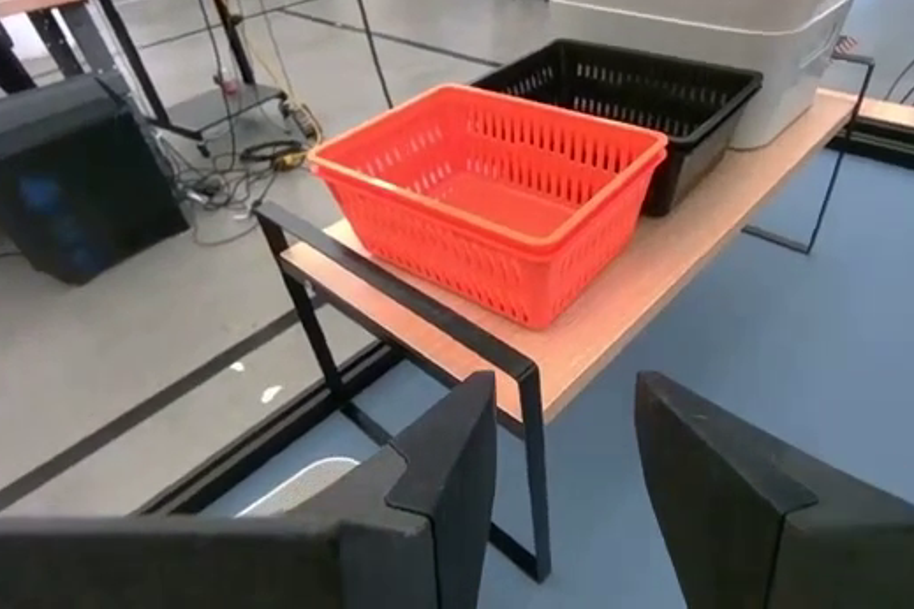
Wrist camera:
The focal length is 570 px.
Question: What forward distance along the approach axis separates the fingertips from the black basket at x=624, y=97?
(1) 0.601 metres (2) 0.194 metres (3) 1.057 metres (4) 0.342 metres
Answer: 4

Question: With a tolerance of 0.02 metres, is the gripper pointed at the red basket at x=481, y=198?
(1) Yes (2) No
Answer: 2

Question: find the forward offset of the red basket at x=481, y=198 from the fingertips along the gripper's axis
(1) 0.429 metres (2) 0.265 metres
Answer: 2

Question: How much up or down, in gripper terms, separates the jaws' aim from the black basket at x=624, y=97?
(1) 0.051 metres down (2) 0.051 metres up
Answer: 2

